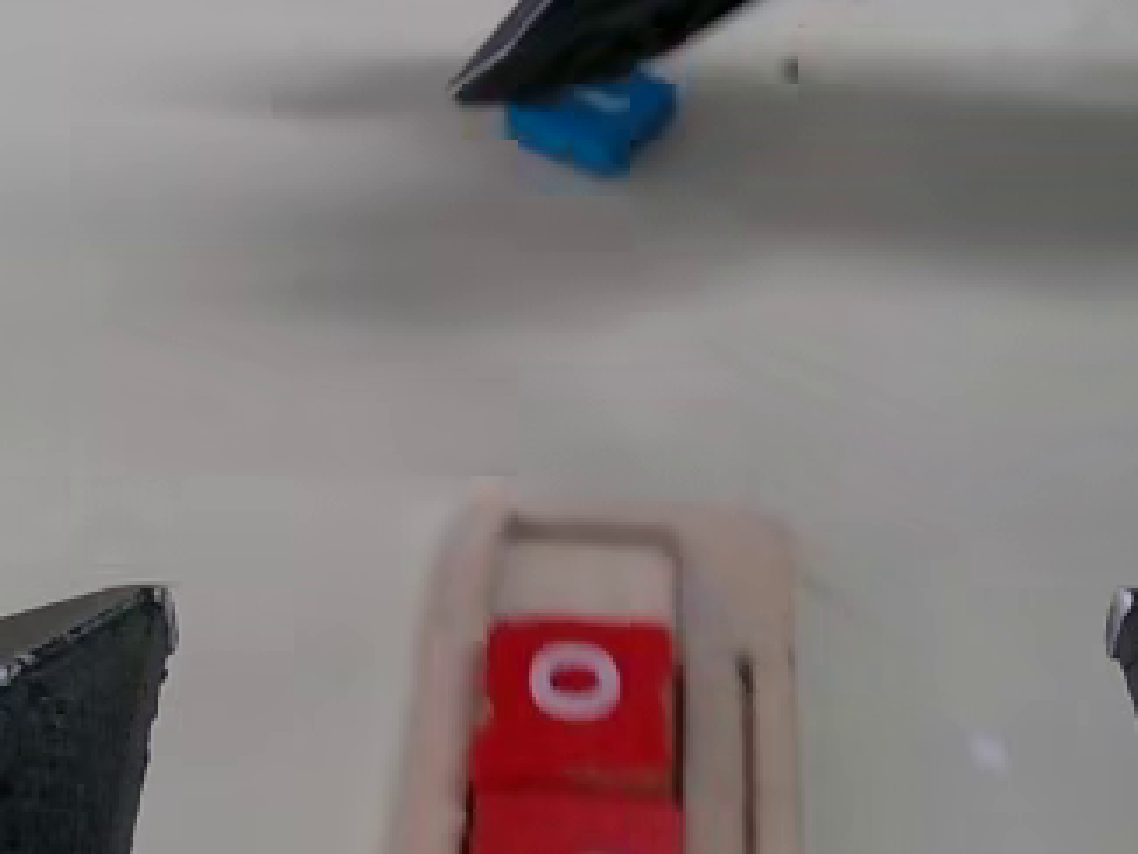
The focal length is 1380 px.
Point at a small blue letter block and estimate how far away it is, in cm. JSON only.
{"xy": [590, 120], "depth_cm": 30.5}
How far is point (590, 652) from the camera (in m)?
0.221
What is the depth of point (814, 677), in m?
0.231
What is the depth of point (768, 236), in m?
0.299
